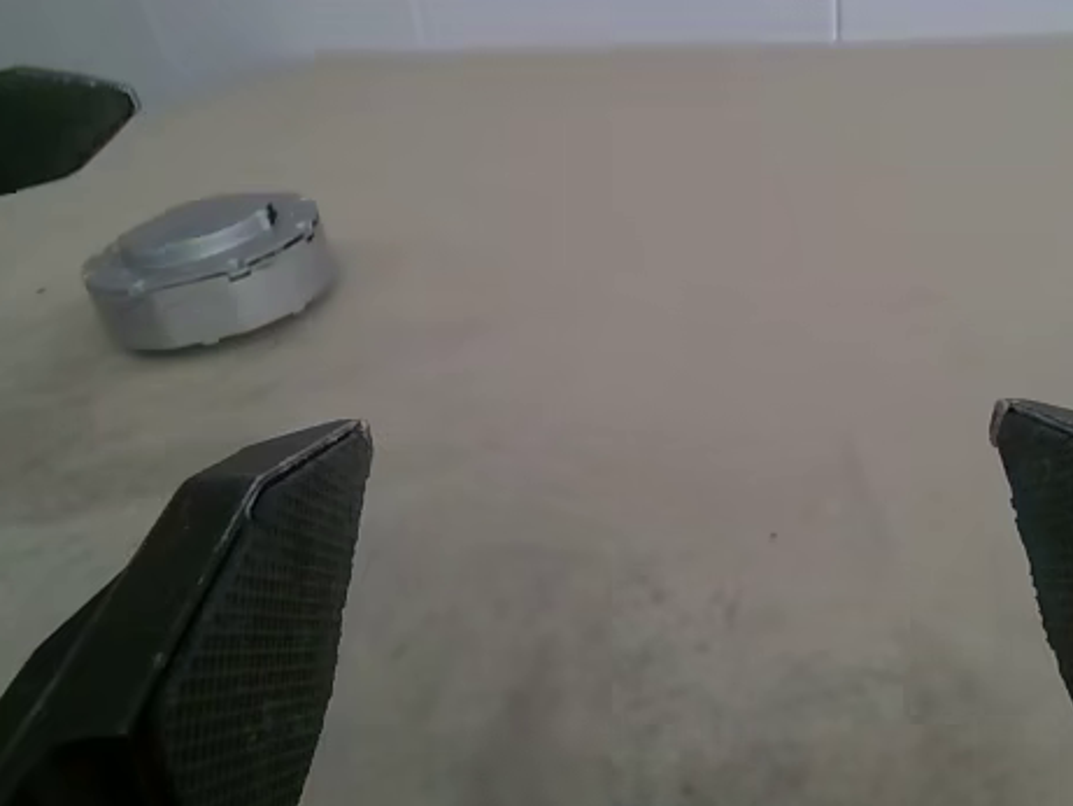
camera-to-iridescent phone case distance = no iridescent phone case in this image
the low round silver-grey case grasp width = 82 millimetres
